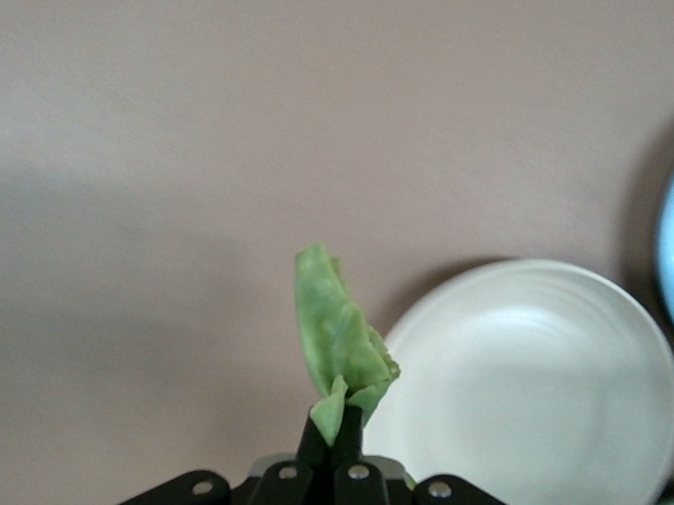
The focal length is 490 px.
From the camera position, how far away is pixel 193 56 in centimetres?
27.4

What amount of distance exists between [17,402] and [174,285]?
11.3cm

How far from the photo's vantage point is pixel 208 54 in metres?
0.27

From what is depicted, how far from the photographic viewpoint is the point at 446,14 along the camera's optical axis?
277 mm

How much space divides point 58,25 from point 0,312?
160mm

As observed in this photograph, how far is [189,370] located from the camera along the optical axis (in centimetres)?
29.0

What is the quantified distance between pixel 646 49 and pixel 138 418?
1.228 ft

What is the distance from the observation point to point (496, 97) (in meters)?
0.28

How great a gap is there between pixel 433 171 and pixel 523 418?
0.533ft

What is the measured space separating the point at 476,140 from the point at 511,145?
0.072ft

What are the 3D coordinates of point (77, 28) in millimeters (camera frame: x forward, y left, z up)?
(270, 138, 119)

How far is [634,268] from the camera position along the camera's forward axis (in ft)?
0.97

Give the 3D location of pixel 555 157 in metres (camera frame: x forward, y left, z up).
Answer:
(0.287, -0.132, 0.057)

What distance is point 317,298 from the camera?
0.560ft

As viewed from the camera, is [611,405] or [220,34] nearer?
[220,34]

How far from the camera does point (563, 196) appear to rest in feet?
0.95

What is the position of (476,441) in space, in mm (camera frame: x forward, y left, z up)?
(294, -86, -117)

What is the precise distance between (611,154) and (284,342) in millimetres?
228

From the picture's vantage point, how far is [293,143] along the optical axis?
28.0cm
